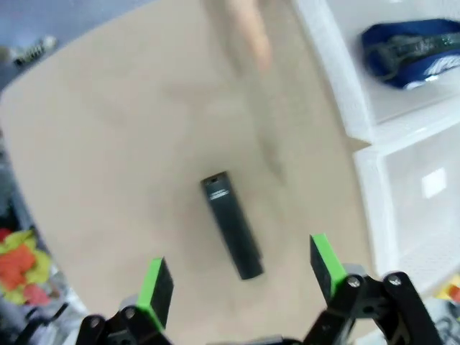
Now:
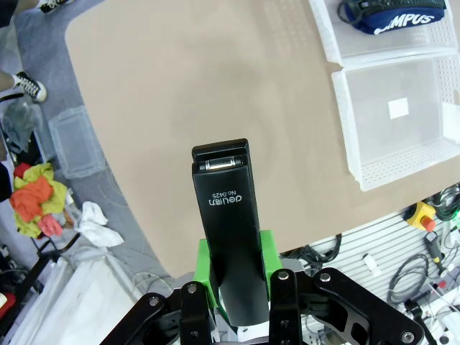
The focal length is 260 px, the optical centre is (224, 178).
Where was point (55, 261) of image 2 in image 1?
[46, 327]
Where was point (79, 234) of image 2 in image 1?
[67, 304]
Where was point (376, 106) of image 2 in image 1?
[410, 186]
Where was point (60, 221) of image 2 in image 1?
[46, 290]
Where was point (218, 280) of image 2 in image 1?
moved
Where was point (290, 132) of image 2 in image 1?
[302, 242]
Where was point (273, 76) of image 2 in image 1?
[277, 167]
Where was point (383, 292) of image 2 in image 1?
out of view
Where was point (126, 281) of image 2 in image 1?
out of view
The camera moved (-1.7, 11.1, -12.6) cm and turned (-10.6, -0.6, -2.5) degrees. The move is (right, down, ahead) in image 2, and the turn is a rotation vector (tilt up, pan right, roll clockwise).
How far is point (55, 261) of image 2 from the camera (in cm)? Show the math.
Same point in image 1: (46, 327)
Lens distortion: too large to triangulate
Depth ~ 161.3 cm
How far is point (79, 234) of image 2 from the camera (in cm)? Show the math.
Same point in image 1: (67, 304)
Lens distortion: too large to triangulate
Depth ~ 152.3 cm
